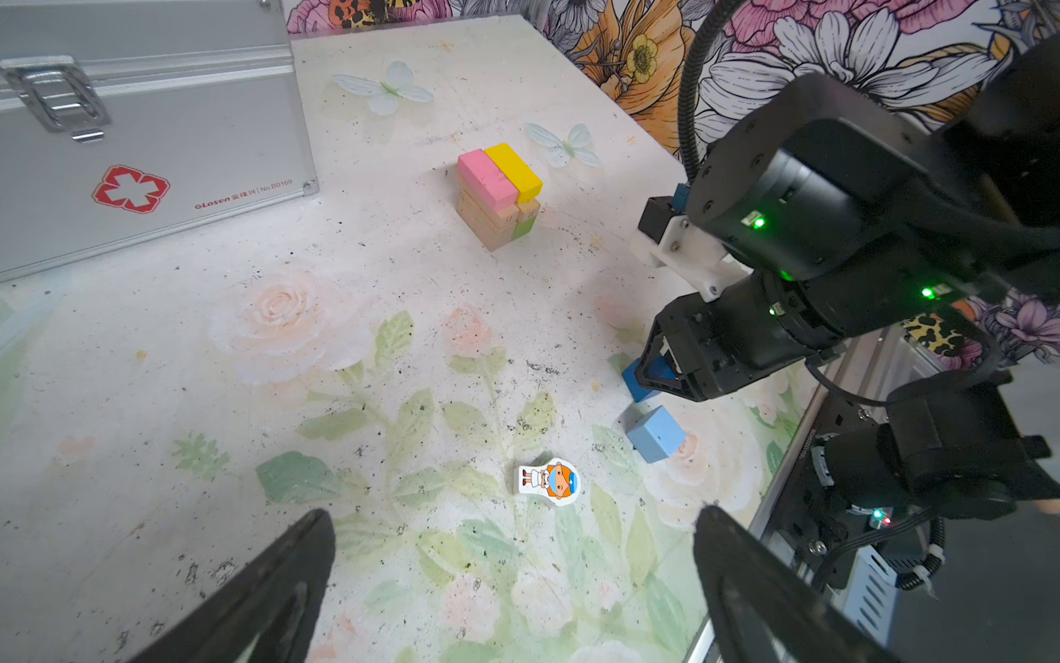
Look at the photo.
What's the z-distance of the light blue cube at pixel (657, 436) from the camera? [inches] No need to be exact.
12
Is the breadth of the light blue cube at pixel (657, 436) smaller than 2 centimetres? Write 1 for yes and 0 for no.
0
